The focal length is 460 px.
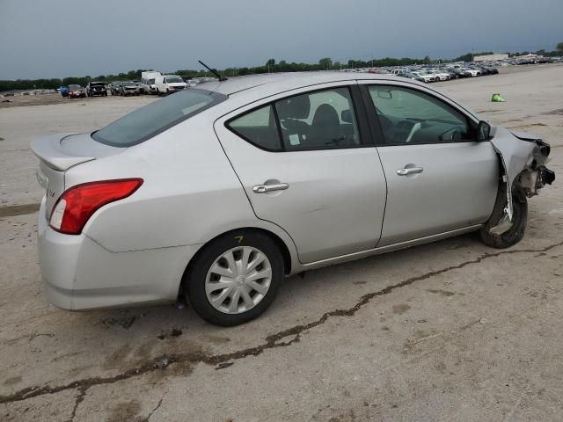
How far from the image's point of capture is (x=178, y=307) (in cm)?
332

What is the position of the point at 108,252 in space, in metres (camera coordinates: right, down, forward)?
(-0.98, 0.24, 2.64)

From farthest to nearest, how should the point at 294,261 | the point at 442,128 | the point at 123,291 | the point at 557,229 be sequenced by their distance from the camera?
1. the point at 557,229
2. the point at 442,128
3. the point at 294,261
4. the point at 123,291

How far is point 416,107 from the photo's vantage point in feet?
12.4

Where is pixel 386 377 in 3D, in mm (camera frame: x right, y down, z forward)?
(593, 941, 2623)

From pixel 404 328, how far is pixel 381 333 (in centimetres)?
18

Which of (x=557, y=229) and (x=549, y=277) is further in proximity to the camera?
(x=557, y=229)

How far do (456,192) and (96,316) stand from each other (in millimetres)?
2935

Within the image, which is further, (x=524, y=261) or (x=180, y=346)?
(x=524, y=261)

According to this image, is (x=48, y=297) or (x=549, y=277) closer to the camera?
(x=48, y=297)

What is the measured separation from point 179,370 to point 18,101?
59004mm

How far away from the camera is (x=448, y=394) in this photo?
2.48 metres

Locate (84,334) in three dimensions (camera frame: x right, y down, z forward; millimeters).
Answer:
(-1339, 841, 3164)

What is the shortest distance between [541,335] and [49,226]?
10.1ft

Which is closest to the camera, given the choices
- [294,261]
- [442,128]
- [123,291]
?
[123,291]

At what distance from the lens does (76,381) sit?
267 centimetres

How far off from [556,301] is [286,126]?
2308 millimetres

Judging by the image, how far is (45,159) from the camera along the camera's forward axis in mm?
2785

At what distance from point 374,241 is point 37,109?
3559 centimetres

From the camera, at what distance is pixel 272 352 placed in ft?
9.48

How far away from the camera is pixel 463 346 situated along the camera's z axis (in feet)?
9.42

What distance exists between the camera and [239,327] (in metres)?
3.17

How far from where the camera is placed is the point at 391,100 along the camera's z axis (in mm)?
3639
